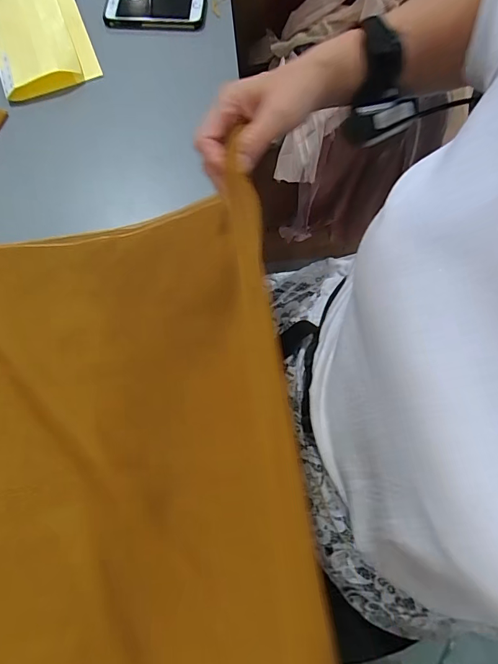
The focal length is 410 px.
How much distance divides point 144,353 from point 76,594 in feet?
0.705

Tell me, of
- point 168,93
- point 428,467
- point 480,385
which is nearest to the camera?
point 480,385

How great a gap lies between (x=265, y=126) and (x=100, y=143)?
385mm

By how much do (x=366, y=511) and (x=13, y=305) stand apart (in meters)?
0.389

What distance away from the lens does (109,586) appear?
355 mm

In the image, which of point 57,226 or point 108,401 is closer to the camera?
point 108,401

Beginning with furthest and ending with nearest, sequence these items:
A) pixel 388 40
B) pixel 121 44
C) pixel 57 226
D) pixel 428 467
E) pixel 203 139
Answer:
pixel 57 226, pixel 121 44, pixel 388 40, pixel 203 139, pixel 428 467

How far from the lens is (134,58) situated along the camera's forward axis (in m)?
0.539

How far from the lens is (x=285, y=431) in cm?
40.2

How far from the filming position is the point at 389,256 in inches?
9.57

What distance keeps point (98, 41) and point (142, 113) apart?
0.340 feet

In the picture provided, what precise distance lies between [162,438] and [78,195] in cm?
45.6

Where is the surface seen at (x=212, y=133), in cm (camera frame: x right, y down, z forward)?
(-3.1, -16.4, 32.9)

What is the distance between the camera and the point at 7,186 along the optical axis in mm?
569

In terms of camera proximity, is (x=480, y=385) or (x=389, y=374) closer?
(x=480, y=385)

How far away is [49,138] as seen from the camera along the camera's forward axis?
0.545 meters

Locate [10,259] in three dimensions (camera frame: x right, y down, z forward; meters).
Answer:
(-0.266, -0.082, 0.434)

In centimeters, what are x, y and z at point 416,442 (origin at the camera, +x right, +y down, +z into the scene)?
(9.2, 6.0, 23.9)

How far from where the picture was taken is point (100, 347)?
41.3cm

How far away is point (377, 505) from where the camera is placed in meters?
0.294

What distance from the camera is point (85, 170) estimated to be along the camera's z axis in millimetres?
621

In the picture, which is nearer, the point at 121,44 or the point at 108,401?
the point at 108,401

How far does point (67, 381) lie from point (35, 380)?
0.108ft
